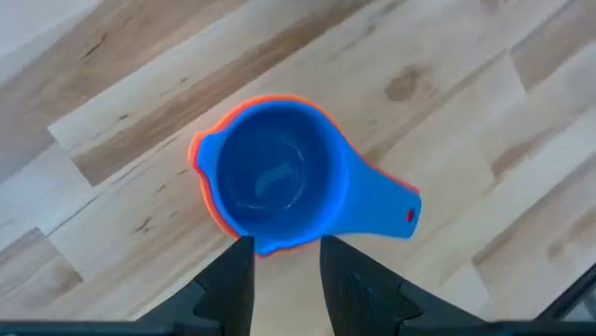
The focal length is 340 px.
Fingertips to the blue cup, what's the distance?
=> about 4.3 inches
